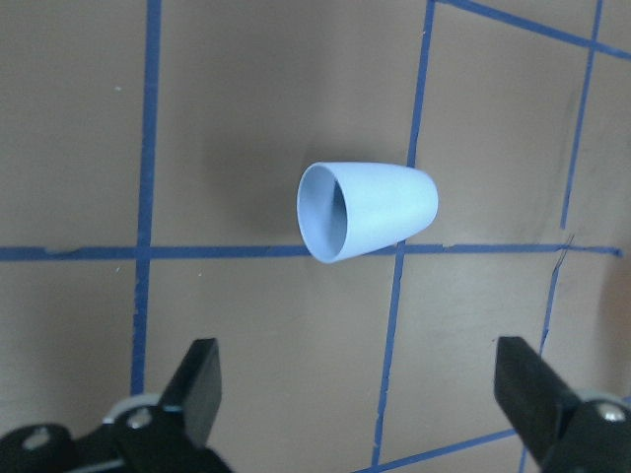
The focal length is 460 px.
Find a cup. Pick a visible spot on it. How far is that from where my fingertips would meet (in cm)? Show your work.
Where the fingertips would meet: pixel (356, 346), depth ≈ 15.9 cm
Cup: pixel (358, 207), depth ≈ 33.8 cm
Ahead = object depth - fingertip depth = 33.8 - 15.9 = 17.9 cm
Right of the fingertips ≈ 1.4 cm
Down from the fingertips ≈ -5.9 cm
Straight-line distance = √(ahead² + right² + down²) = √(17.9² + 1.4² + (-5.9)²) = 18.9 cm
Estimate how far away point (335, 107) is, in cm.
39.9
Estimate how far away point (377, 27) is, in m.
0.404
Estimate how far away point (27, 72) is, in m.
0.296
